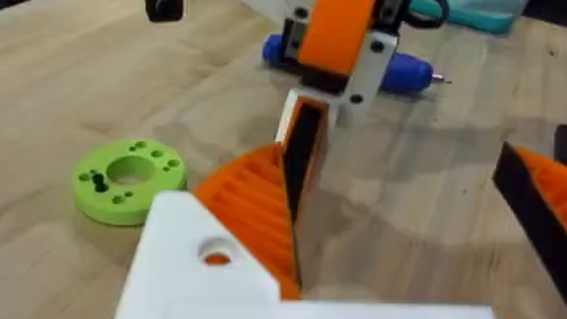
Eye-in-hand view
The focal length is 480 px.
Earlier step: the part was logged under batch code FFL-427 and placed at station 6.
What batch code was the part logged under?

The part was logged under batch code FFL-427.

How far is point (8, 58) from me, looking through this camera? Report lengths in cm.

About 52.3 centimeters

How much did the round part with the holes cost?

Can't tell from the photo.

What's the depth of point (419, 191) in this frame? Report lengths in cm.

About 43.5 centimeters

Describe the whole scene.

Orange, white and black gripper parts reach over a light wooden table. A round green part with a hole in its middle and smaller holes around it lies on the left, with a small black piece standing in one of the holes. A blue pen-like tool lies behind the gripper, and something teal is at the top edge.

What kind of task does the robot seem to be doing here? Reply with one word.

Assembly

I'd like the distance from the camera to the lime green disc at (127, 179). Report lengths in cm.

About 37.6 centimeters

